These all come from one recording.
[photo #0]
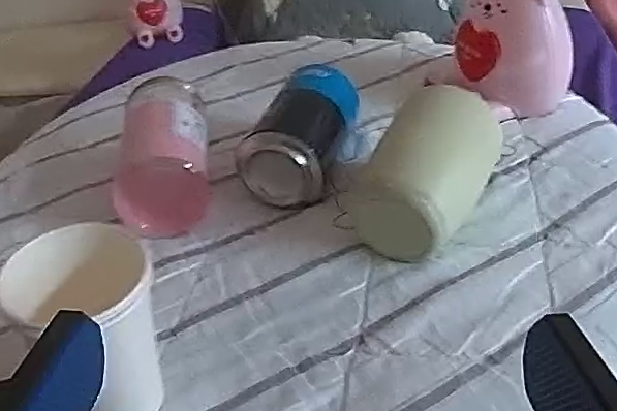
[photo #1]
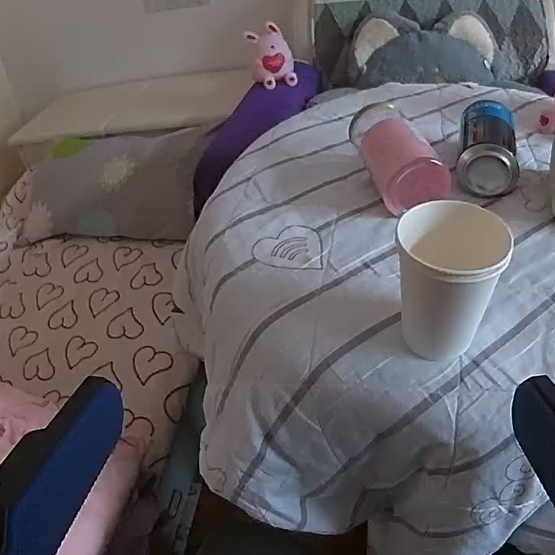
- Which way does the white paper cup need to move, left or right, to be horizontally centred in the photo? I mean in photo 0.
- right
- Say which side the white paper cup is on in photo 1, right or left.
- right
